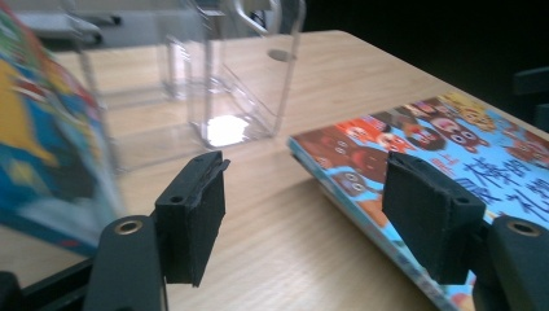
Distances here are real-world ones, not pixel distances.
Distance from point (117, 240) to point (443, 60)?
~142.5 centimeters
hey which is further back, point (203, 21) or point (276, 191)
point (276, 191)
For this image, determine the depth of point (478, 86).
~111.0 centimeters
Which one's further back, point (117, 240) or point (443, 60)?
point (443, 60)
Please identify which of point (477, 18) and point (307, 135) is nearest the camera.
point (307, 135)
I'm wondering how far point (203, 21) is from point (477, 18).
~124.6 centimeters
